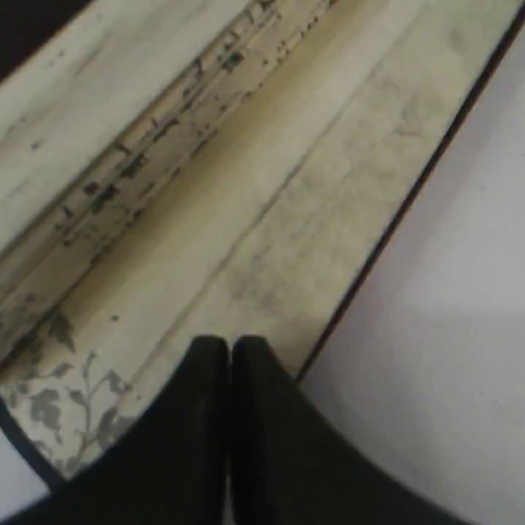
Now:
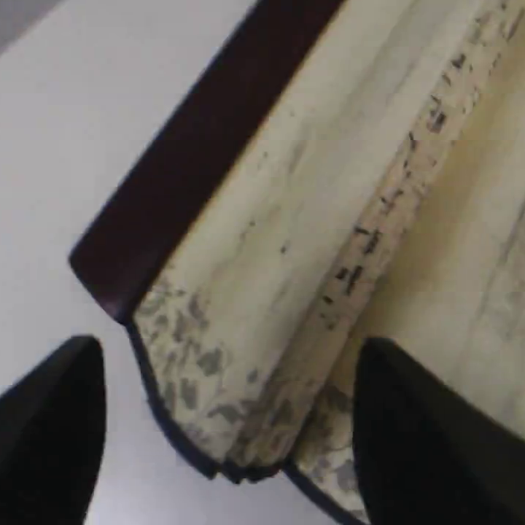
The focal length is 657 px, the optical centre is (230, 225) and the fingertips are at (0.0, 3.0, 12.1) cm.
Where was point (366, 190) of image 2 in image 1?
[137, 106]
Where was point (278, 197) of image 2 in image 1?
[56, 97]
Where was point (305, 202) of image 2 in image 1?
[75, 104]
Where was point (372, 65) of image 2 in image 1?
out of view
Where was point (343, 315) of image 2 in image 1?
[85, 235]
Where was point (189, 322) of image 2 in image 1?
out of view
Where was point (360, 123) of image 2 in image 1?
[152, 35]
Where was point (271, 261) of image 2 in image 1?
[21, 156]
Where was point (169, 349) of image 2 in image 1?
out of view
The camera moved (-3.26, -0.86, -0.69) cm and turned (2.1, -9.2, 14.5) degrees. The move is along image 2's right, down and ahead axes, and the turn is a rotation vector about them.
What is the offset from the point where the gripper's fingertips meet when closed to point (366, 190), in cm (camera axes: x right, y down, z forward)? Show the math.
In image 1: (137, 106)
Lens distortion: small
With the camera's turn undone = (137, 106) rotated by (-2.1, 9.2, -14.5) degrees = (219, 145)
Disparity in x = 219 - 366 = -147 px
Pixels from centre = 219 - 230 = -11 px
Depth = (focal length * move right - pixels from centre * move ahead) / disparity = (657 * (-3.26) - (-11) * (-0.69)) / (-147) = (-2141.82 - 7.59) / (-147) = -2149.41 / (-147) = 14.6 cm
Right of the camera = (x - centre x) * depth / focal length = (366 - 230) * 14.6 / 657 = 3.0 cm
Down from the camera = (y - centre y) * depth / focal length = (190 - 225) * 14.6 / 657 = -0.8 cm
Offset = (right, down, depth) - fingertips = (3.0, -0.8, 14.6) - (0.0, 3.0, 12.1) = (3.0, -3.8, 2.5) cm
Between the fingers? no
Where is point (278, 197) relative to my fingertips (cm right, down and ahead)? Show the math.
In image 1: (56, 97)
Lens distortion: small
With the camera's turn undone = (56, 97) rotated by (-2.1, 9.2, -14.5) degrees = (142, 158)
Disparity in x = 142 - 278 = -136 px
Pixels from centre = 142 - 230 = -88 px
Depth = (focal length * move right - pixels from centre * move ahead) / disparity = (657 * (-3.26) - (-88) * (-0.69)) / (-136) = (-2141.82 - 60.72) / (-136) = -2202.54 / (-136) = 16.2 cm
Right of the camera = (x - centre x) * depth / focal length = (278 - 230) * 16.2 / 657 = 1.2 cm
Down from the camera = (y - centre y) * depth / focal length = (197 - 225) * 16.2 / 657 = -0.7 cm
Offset = (right, down, depth) - fingertips = (1.2, -0.7, 16.2) - (0.0, 3.0, 12.1) = (1.2, -3.7, 4.1) cm
Between the fingers? no
